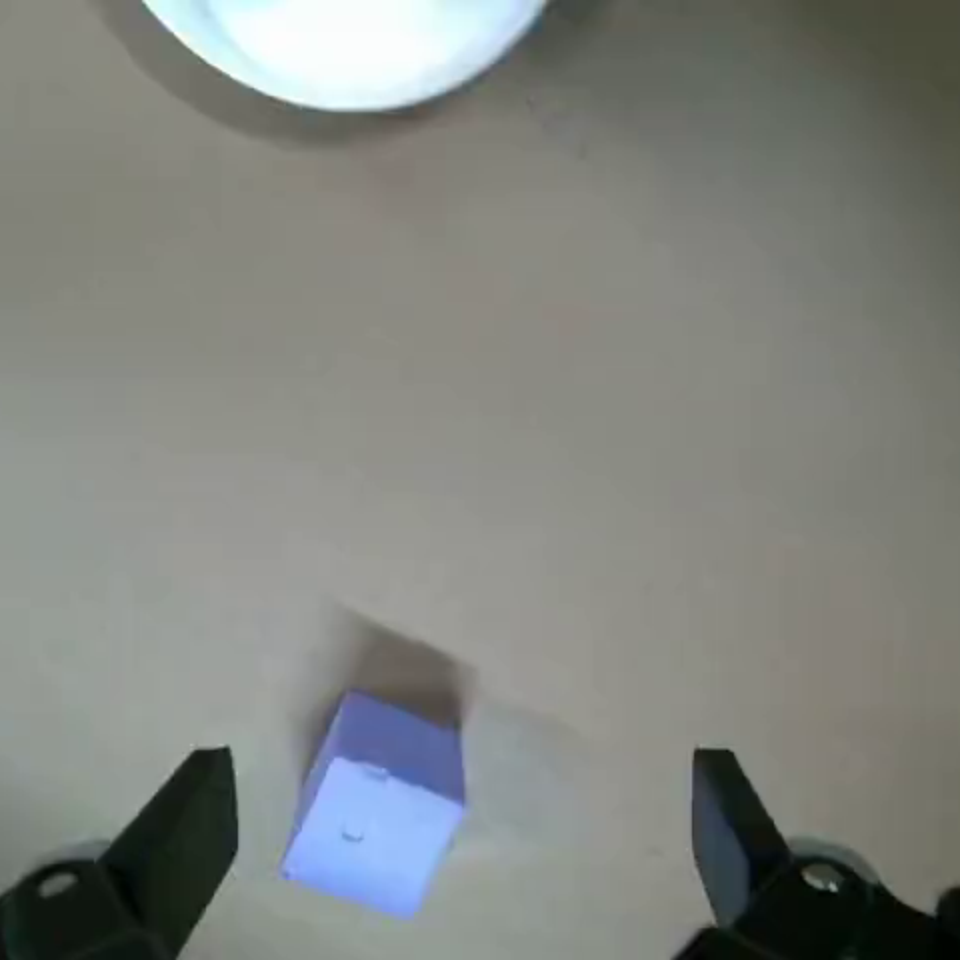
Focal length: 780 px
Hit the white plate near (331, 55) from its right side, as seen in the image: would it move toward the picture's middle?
no

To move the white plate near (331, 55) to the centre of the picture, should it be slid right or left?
right

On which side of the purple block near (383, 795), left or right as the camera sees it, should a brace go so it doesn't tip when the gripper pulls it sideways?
right

